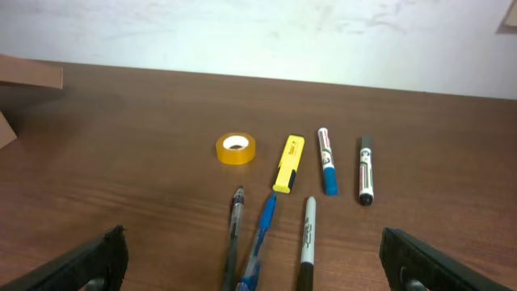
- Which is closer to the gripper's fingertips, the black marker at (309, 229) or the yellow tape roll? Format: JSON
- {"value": "black marker"}
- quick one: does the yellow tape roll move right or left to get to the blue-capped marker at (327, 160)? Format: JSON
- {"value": "right"}
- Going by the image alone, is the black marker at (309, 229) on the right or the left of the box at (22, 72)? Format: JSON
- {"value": "right"}
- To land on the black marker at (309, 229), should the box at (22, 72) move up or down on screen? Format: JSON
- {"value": "down"}
